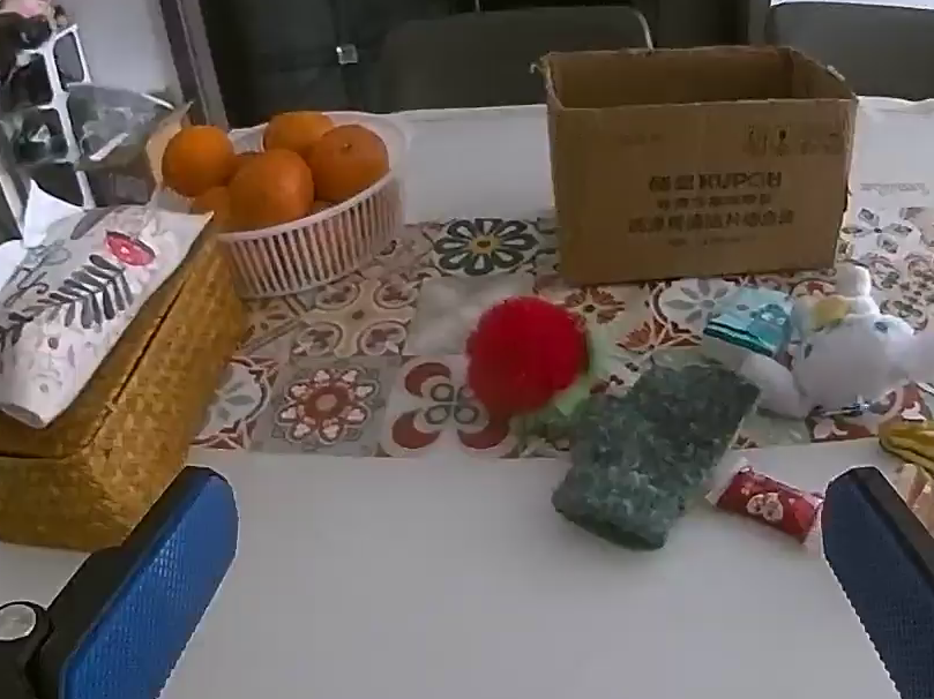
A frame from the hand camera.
Q: If the red pompom and the cardboard box located at (687, 162) were each packed in a box cut exactly to size, which box would the red pompom go into, the smaller box or the bigger box?
A: the smaller box
Q: Should someone behind the camera, looking the same way, grab the white plush toy with their right or left hand to avoid reaching across their body?
A: right
Q: Which way should the camera pan to bring the white plush toy to the middle of the frame: right or left?
A: right
